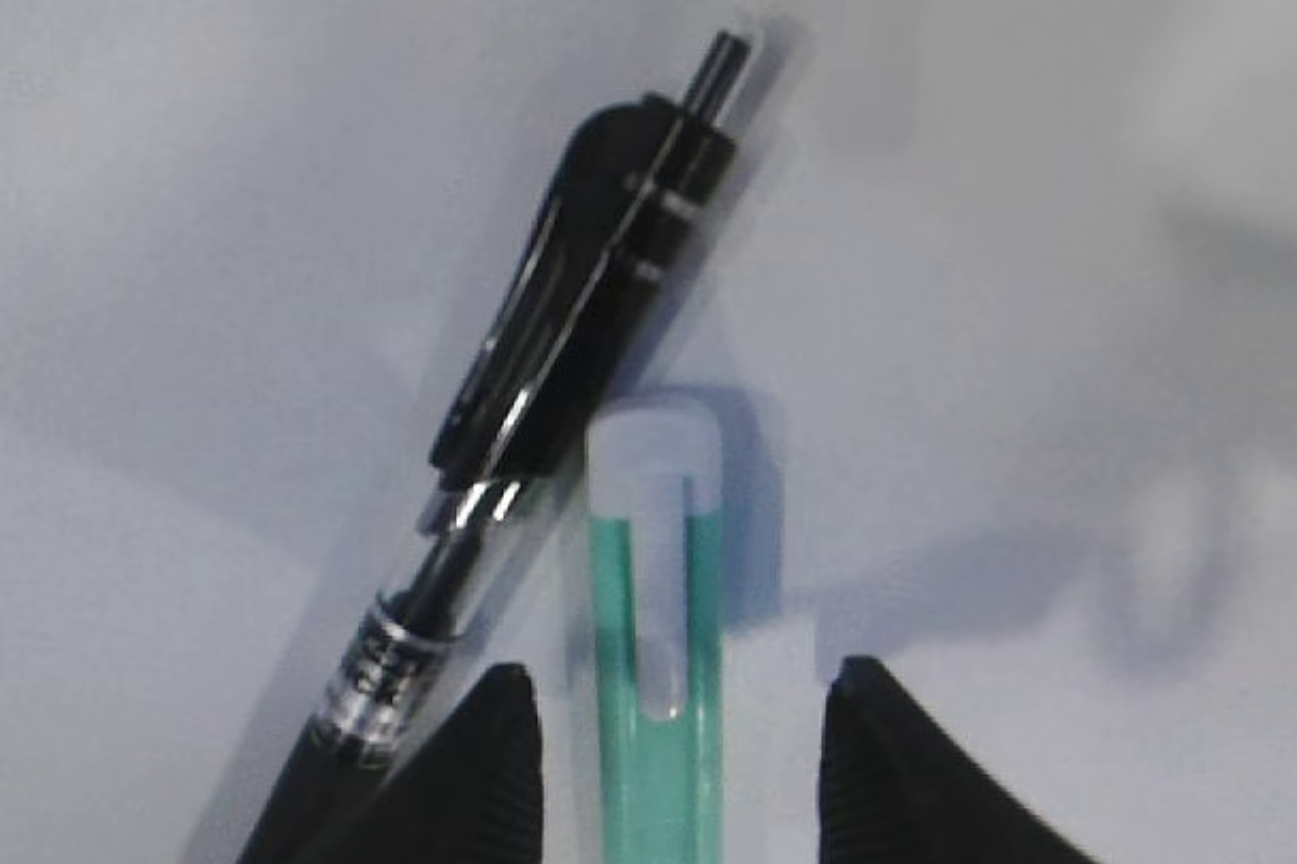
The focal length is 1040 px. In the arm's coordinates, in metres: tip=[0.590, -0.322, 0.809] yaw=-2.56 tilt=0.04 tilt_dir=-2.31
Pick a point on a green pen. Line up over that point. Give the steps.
Green pen: at (658, 707)
Spot straight below the gripper: (675, 685)
Offset right in the image ≈ -0.003 m
Offset up in the image ≈ -0.003 m
Image right, in the arm's axes = (cos(yaw), sin(yaw)) = (cos(-2.56), sin(-2.56)) = (-0.836, -0.549)
Image up, in the arm's axes = (-sin(yaw), cos(yaw)) = (0.549, -0.836)
Move = offset right × image right + offset up × image up = -0.003 × (-0.836, -0.549) + (-0.003) × (0.549, -0.836) = (0.001, 0.004) m
Target = tip + move = (0.590, -0.322) + (0.001, 0.004) = (0.591, -0.318) m
Length of the move = √(0.001² + 0.004²) = 0.004 m
Lined up before the move (within 0.02 m)? 0.004 < 0.02, so yes
